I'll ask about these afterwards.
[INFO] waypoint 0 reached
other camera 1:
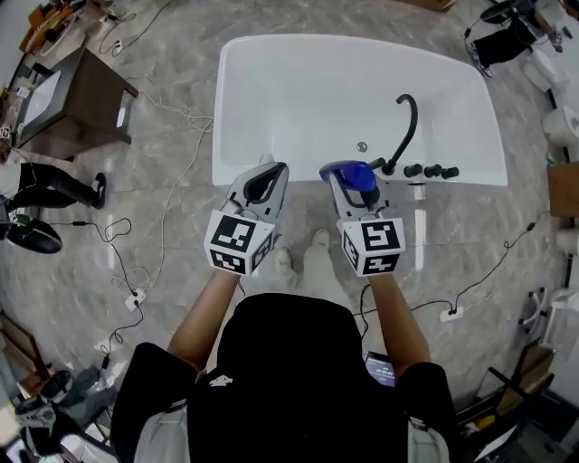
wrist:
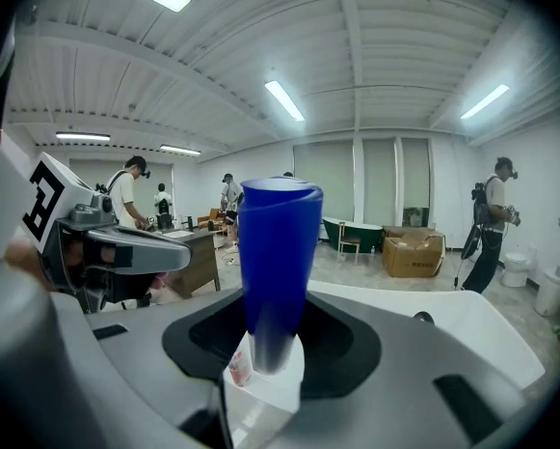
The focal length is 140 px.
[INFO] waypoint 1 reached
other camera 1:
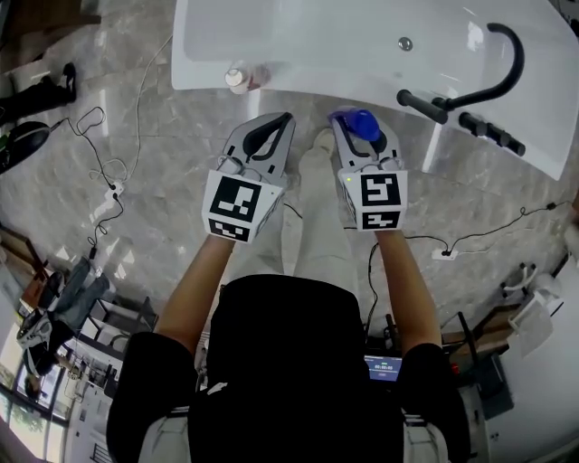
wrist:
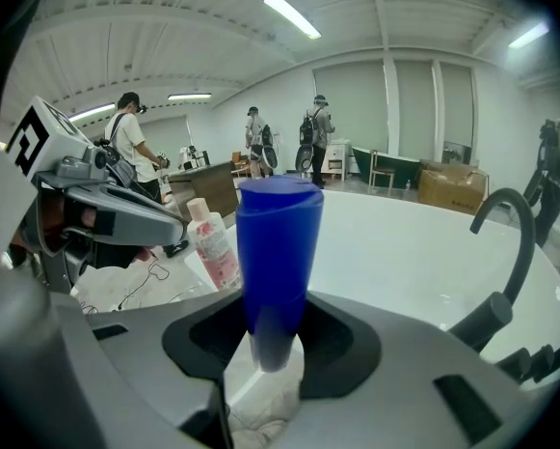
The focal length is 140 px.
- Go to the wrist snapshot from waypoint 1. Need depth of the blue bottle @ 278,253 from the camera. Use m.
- Roughly 0.07 m from the viewpoint.
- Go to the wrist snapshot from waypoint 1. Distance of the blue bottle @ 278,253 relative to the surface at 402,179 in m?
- Approximately 3.08 m.
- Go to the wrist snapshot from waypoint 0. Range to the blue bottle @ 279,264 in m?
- It's roughly 0.07 m from the lens.
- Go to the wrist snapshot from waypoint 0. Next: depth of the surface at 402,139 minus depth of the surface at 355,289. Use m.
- About 1.70 m.
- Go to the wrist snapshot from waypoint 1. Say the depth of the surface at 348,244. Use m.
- Estimated at 0.79 m.
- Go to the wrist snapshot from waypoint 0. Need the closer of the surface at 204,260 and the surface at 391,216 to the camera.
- The surface at 204,260, it seems.
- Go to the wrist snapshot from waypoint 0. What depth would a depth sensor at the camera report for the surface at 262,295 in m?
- It's roughly 0.07 m from the lens.
